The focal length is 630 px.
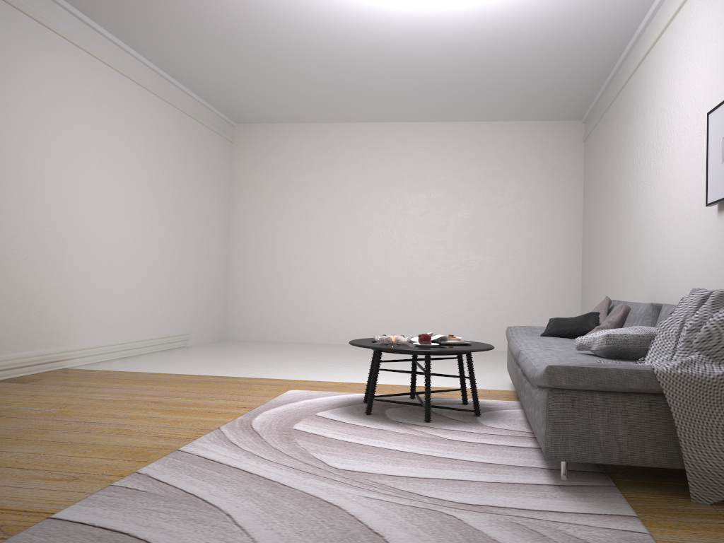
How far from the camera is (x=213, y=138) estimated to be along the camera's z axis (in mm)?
8660

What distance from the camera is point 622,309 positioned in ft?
14.7

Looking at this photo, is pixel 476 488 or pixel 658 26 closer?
pixel 476 488

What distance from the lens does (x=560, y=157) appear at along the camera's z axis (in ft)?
28.5

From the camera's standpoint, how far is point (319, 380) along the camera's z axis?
5416 mm

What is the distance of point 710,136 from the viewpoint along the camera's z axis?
378 cm

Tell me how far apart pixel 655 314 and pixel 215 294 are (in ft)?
21.0

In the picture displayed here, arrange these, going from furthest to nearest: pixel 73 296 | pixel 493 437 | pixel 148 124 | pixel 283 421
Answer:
pixel 148 124
pixel 73 296
pixel 283 421
pixel 493 437

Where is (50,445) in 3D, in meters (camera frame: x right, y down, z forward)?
(-1.59, 0.82, 2.96)

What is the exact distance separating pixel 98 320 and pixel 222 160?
3563 millimetres

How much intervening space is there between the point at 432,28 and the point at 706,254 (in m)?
3.22

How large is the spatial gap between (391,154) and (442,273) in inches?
73.7

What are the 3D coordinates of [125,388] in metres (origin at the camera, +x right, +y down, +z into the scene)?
(-1.93, 0.86, 4.63)

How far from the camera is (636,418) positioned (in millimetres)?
2513

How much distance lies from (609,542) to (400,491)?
0.78m

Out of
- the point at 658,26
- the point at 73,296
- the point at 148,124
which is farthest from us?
the point at 148,124

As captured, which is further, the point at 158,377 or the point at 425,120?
the point at 425,120

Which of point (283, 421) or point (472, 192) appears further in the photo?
point (472, 192)

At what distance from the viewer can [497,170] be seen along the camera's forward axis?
28.8 ft

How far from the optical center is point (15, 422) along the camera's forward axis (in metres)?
3.42

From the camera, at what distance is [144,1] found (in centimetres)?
538

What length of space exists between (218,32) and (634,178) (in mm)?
4175

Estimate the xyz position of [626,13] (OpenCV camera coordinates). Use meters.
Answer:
(2.04, -2.21, 5.34)
